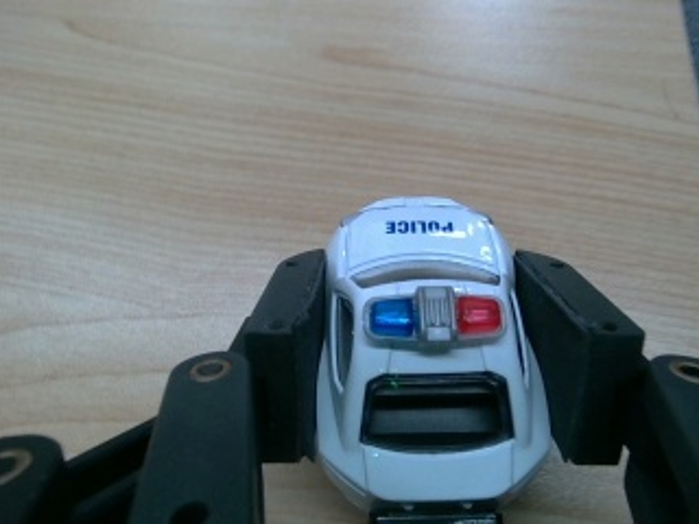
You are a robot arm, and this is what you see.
is the point at (654,298) further away than 4.7 cm from cam
(Y/N) -> Y.
Give me the direct distance from the point at (586,363) to the white toy police car at (424,361). (Unit: cm) Reply in plain English. -> My estimate is 2.5 cm.
Find the depth of the point at (586,363). (Unit: cm) Reply in plain English. -> The camera is 6.9 cm from the point at (586,363).
Tell which is farther away: the white toy police car at (424,361) or the point at (158,289). Reply in plain English. -> That's the point at (158,289).
Need depth of the point at (656,411) from the camera. (Unit: cm) Reply in plain English. -> 6.1 cm or so.
Estimate the camera's range to the point at (57,306). (Unit: cm) Reply in plain English. -> It's roughly 12.4 cm from the lens.
distance from camera to the point at (547,201)? (Unit: cm) Reply in plain English. -> Its depth is about 12.7 cm.
